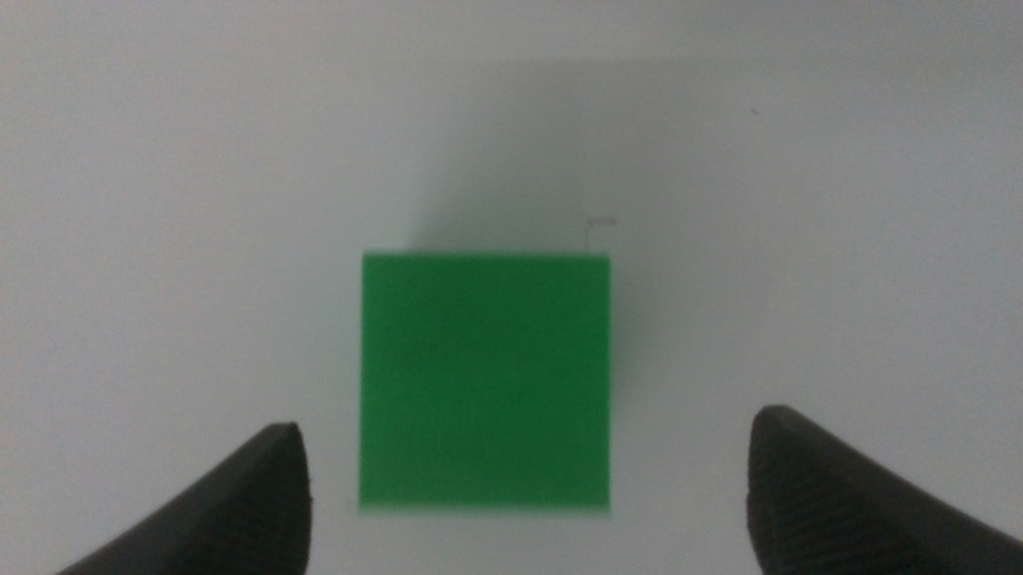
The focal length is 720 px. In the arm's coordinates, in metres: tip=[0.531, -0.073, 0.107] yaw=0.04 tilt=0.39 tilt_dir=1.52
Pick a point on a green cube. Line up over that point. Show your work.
Green cube: at (485, 422)
Going straight down, the gripper lands at: (527, 448)
Error right in the image: about -0.008 m
Error up in the image: about 0.005 m
Image right, in the arm's axes = (cos(yaw), sin(yaw)) = (cos(0.04), sin(0.04)) = (0.999, 0.040)
Image up, in the arm's axes = (-sin(yaw), cos(yaw)) = (-0.040, 0.999)
Move = error right * image right + error up * image up = -0.008 * (0.999, 0.040) + 0.005 * (-0.040, 0.999) = (-0.008, 0.005) m
New position = tip + move = (0.531, -0.073) + (-0.008, 0.005) = (0.523, -0.068) m
Length of the move = sqrt((-0.008)^2 + 0.005^2) = 0.009 m
Lined up to begin with (within 0.02 m)? 0.009 < 0.02, so yes
